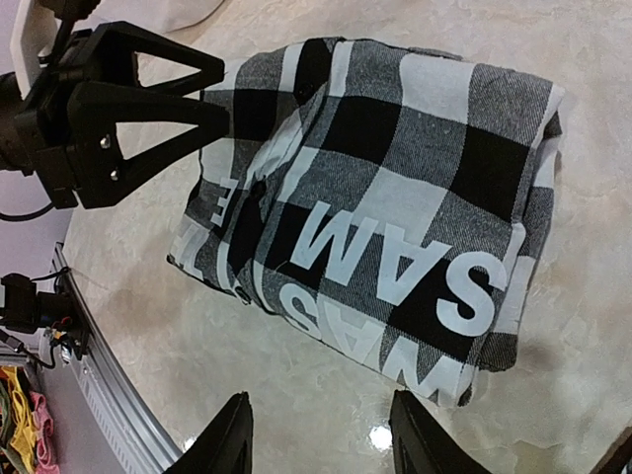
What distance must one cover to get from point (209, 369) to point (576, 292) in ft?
0.92

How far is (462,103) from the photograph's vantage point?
0.14 meters

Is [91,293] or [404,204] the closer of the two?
[404,204]

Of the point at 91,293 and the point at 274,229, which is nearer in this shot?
the point at 274,229

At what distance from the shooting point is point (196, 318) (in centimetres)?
29.2

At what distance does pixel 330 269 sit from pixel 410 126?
87 millimetres

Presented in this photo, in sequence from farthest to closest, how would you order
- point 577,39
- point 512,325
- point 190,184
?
point 190,184 → point 577,39 → point 512,325

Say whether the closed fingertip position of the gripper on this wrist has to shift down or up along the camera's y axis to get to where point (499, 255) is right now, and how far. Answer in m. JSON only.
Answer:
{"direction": "up", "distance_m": 0.044}

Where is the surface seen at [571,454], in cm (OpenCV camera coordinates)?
(14.2, 12.2, 12.3)

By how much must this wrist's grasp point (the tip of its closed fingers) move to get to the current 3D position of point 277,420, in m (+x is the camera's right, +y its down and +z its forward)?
(-0.031, 0.085, 0.132)

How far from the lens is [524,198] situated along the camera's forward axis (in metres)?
0.14

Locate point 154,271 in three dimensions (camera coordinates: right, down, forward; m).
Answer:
(-0.181, 0.039, 0.343)

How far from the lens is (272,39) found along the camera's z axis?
319 millimetres

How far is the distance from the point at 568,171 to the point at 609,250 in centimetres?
5.2

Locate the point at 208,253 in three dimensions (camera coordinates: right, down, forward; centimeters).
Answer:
(-7.6, 1.2, 22.7)

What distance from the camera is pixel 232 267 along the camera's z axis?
20.1 cm

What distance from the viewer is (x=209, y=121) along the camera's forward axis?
0.502 feet

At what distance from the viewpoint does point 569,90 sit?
6.29 inches

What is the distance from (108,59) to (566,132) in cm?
28.6

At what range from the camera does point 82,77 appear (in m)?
0.12

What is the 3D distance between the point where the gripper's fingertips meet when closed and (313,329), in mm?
81

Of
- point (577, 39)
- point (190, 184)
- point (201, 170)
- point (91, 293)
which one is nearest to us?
point (577, 39)

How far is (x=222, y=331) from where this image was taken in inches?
10.65

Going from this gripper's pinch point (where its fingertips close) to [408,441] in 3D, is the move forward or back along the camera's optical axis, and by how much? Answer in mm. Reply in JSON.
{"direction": "back", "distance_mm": 18}

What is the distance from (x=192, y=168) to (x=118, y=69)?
17.3 cm

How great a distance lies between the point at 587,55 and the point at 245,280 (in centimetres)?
27.2
